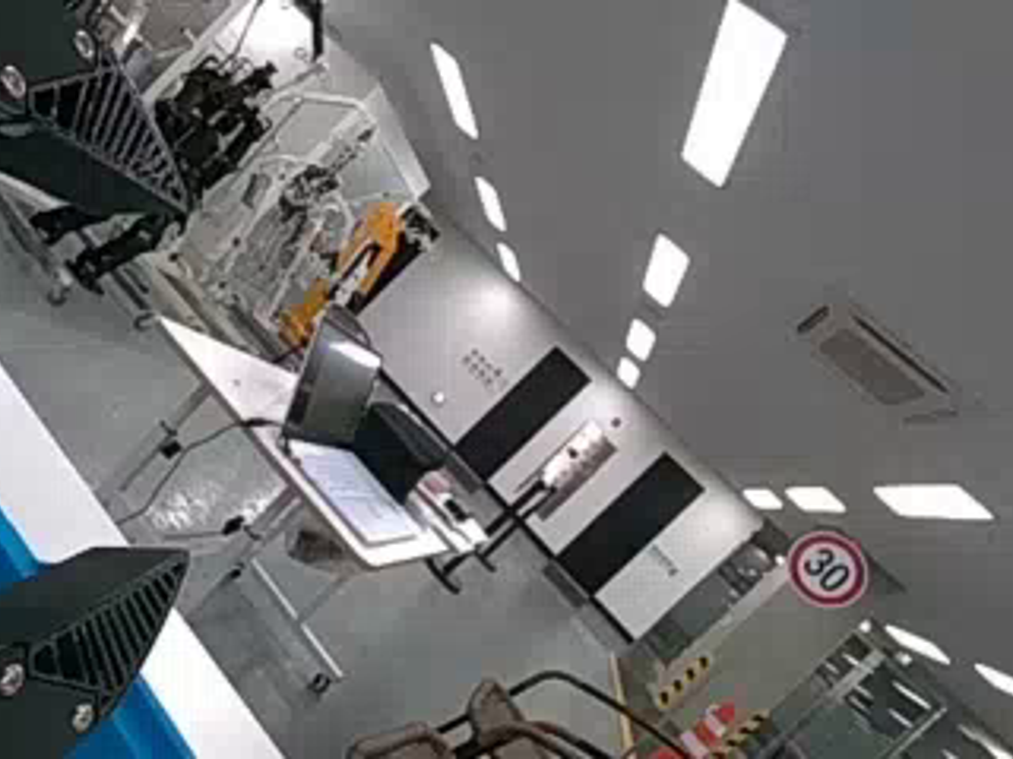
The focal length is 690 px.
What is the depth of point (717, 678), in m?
7.000
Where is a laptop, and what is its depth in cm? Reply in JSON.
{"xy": [340, 371], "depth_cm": 133.3}
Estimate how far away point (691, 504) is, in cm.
847.9
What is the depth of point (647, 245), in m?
5.043
